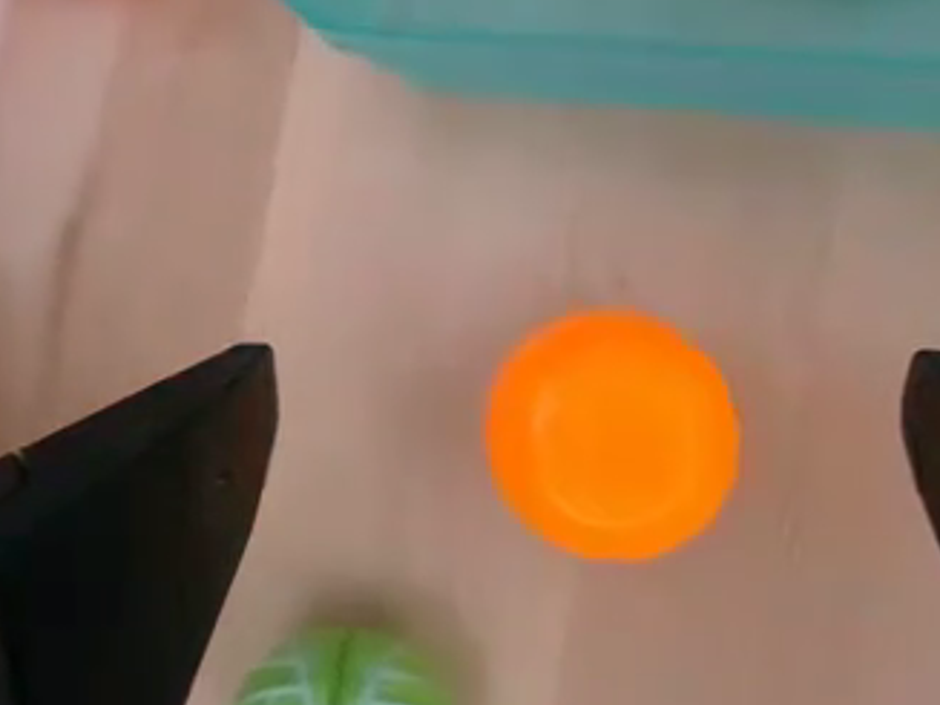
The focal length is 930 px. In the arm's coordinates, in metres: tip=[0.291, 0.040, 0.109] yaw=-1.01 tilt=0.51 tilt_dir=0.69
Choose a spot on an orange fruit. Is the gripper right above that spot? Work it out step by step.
Orange fruit: pixel (610, 433)
Where the gripper would land: (580, 391)
Error right in the image ≈ 0.006 m
Error up in the image ≈ -0.007 m
Image right, in the arm's axes = (cos(yaw), sin(yaw)) = (cos(-1.01), sin(-1.01)) = (0.532, -0.847)
Image up, in the arm's axes = (-sin(yaw), cos(yaw)) = (0.847, 0.532)
Move = error right × image right + error up × image up = 0.006 × (0.532, -0.847) + (-0.007) × (0.847, 0.532) = (-0.003, -0.009) m
Goal = tip + move = (0.291, 0.040) + (-0.003, -0.009) = (0.288, 0.031) m
Length of the move = √((-0.003)² + (-0.009)²) = 0.009 m
Lined up (within 0.02 m)? 0.009 < 0.02, so yes
